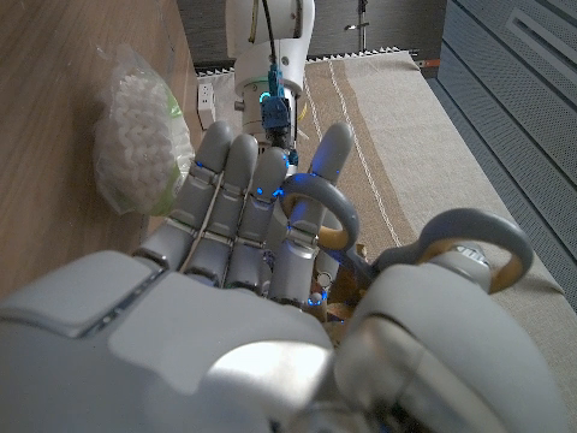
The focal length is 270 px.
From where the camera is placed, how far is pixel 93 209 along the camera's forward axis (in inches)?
11.07

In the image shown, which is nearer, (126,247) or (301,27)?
(301,27)

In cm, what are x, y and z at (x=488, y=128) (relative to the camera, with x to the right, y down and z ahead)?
(117.8, -47.7, 160.9)

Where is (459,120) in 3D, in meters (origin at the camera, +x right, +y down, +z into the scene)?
(1.137, -0.583, 1.813)

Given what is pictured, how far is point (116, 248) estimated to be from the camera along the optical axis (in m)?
0.313

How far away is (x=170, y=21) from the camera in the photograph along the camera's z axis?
0.681m

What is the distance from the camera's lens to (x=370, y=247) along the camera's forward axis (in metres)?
0.667

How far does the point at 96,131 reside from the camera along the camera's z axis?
28.4 centimetres

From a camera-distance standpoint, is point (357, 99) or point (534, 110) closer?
point (357, 99)

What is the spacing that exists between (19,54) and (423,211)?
0.775m

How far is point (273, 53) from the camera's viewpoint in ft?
0.843

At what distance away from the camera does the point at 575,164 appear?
1190mm

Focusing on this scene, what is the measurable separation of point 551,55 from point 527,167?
1.531ft

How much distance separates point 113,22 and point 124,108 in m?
0.199

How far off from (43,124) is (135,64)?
0.364ft

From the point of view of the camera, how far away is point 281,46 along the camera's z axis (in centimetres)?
26.4

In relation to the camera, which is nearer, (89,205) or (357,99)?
(89,205)

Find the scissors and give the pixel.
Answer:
(422, 251)
